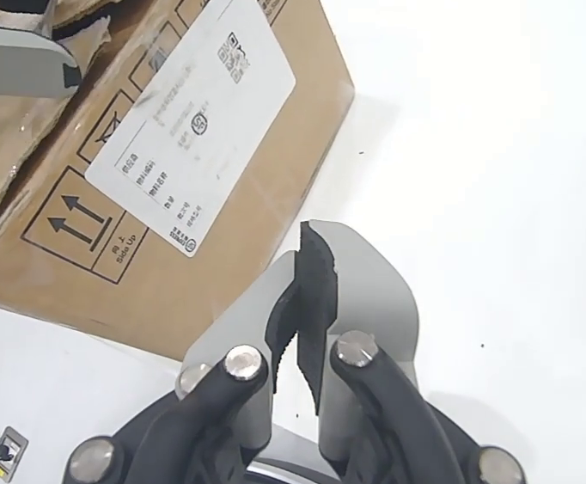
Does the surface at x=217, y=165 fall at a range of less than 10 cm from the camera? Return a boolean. false
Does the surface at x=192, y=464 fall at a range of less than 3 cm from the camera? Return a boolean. false
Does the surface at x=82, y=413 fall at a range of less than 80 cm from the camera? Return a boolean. false
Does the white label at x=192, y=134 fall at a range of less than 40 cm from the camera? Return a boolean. true
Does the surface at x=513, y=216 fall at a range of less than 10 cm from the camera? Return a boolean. false
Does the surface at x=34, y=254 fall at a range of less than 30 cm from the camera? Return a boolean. true
